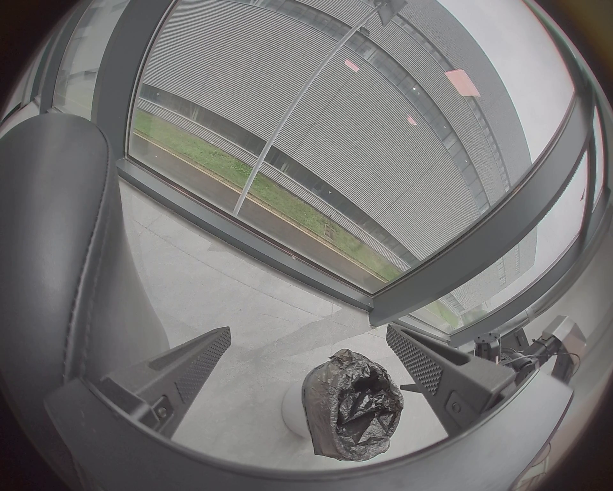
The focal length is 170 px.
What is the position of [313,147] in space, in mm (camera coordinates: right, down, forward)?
(18, -291, 444)

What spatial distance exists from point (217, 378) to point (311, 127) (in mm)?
709

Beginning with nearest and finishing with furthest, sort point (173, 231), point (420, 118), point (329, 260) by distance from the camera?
point (420, 118) → point (173, 231) → point (329, 260)

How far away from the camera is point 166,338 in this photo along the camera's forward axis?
0.300 meters

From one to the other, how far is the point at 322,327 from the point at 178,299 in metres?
0.493

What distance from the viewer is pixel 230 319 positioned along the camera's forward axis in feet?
1.406

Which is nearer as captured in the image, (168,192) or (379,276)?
(168,192)

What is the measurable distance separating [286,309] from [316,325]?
135 millimetres

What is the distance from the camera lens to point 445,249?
583mm

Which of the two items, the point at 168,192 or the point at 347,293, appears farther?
the point at 347,293

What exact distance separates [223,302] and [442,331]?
5.955 ft

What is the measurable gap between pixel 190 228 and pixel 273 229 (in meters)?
0.311

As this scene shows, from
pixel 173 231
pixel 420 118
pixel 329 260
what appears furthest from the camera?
pixel 329 260

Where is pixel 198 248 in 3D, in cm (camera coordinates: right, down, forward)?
(-36.4, 0.5, 49.2)

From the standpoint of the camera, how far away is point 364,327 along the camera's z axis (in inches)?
28.25

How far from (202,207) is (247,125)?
13.14 inches

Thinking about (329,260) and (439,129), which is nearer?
(439,129)

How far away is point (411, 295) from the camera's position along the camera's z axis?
63.9cm

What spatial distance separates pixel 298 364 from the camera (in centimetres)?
45.3

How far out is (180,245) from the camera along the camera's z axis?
0.457 m

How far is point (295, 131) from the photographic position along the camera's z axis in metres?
0.420

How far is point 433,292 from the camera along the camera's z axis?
1.834ft

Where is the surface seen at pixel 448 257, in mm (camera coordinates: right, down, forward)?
(585, 43, 563)
